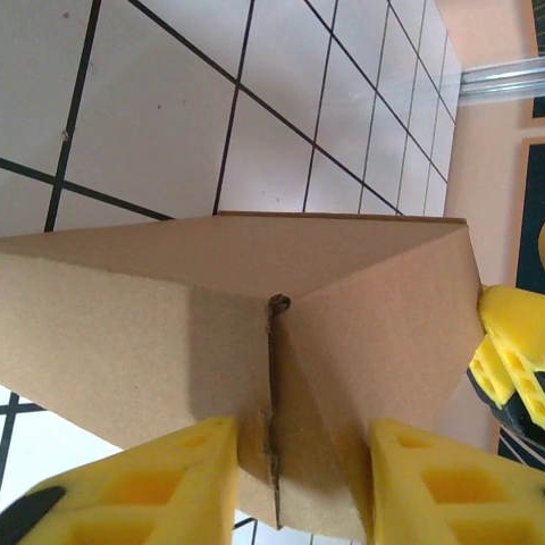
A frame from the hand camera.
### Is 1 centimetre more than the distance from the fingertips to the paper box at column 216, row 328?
No

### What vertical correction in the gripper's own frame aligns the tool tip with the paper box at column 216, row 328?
Up by 2.1 cm

